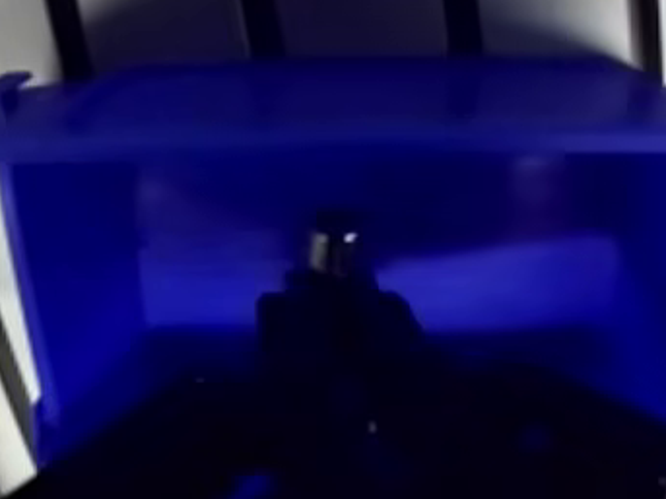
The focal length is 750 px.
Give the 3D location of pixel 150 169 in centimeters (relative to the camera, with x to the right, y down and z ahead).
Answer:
(-4.8, -2.1, 19.1)

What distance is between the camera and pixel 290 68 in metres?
0.168

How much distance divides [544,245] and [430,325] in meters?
0.040

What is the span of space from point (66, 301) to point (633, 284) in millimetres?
149

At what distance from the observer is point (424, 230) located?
0.649 feet

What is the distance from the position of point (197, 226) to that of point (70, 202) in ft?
0.119

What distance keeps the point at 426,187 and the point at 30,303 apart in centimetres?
10.5

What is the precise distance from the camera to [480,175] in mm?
191

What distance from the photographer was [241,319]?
8.28 inches

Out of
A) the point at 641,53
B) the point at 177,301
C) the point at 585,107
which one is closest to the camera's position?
the point at 585,107

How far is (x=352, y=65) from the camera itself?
171mm

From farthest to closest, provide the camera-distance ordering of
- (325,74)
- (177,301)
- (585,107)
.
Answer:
(177,301) → (325,74) → (585,107)

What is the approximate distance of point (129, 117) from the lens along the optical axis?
0.123 m

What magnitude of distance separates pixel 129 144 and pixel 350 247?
69 mm

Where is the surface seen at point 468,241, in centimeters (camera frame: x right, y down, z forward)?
(3.7, -0.2, 19.9)

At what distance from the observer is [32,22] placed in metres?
0.177

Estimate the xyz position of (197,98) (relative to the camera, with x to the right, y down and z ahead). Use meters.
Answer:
(-0.025, -0.029, 0.137)

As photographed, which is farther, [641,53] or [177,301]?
[177,301]

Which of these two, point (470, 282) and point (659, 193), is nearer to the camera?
point (659, 193)

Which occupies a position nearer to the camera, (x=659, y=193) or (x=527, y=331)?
(x=659, y=193)

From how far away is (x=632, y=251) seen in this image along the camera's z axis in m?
0.190

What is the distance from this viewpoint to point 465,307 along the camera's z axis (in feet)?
0.683

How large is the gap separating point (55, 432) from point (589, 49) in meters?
0.172
